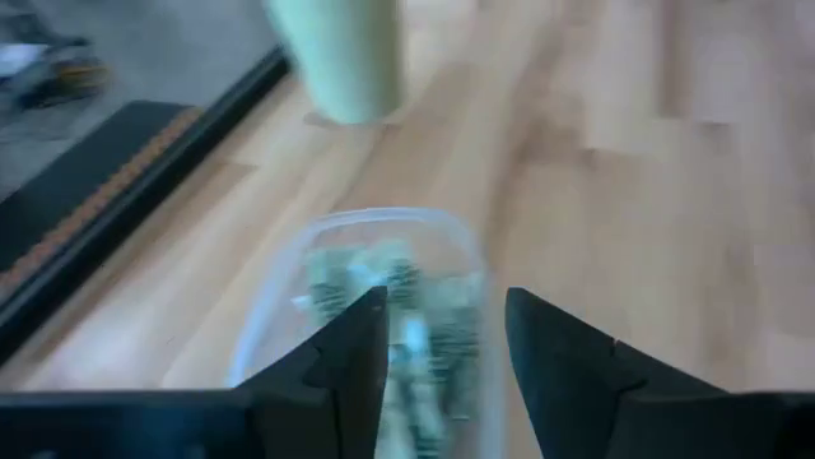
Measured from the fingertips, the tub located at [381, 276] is 62 mm away.
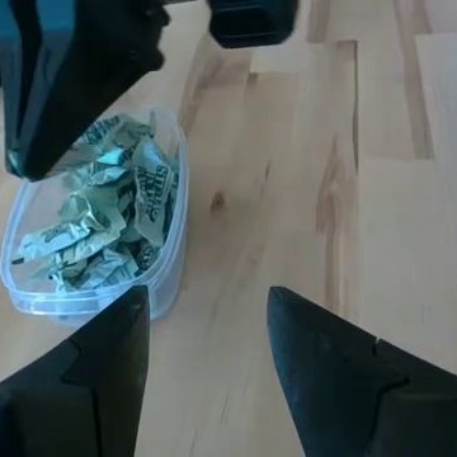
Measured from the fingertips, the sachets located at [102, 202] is 126 mm away.
